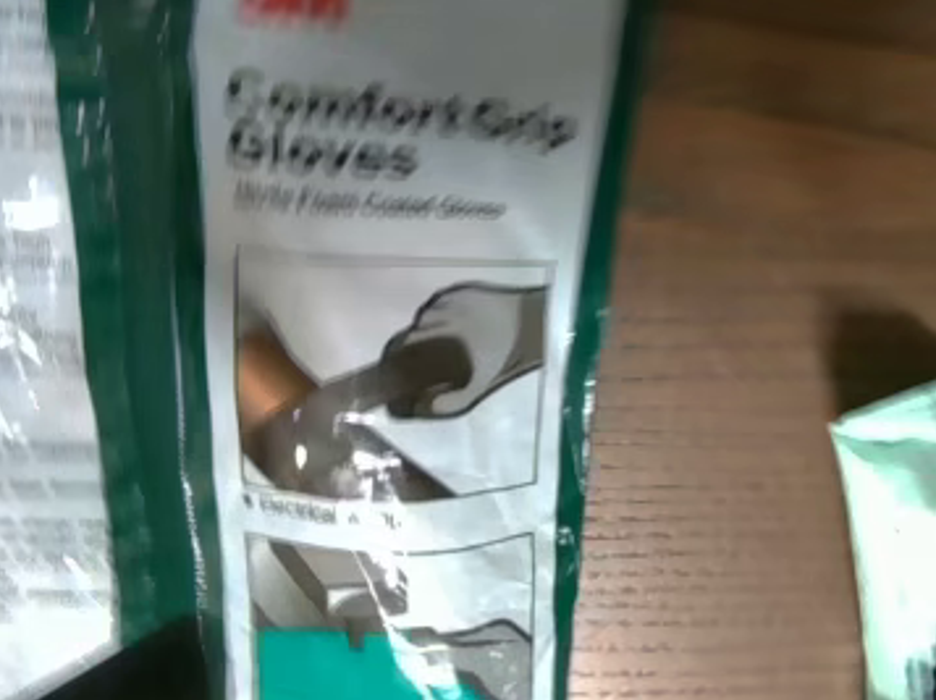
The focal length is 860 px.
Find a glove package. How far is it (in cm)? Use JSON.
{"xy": [344, 79], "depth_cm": 13.6}
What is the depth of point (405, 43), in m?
0.135
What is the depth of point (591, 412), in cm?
15.3
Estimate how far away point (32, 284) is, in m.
0.142
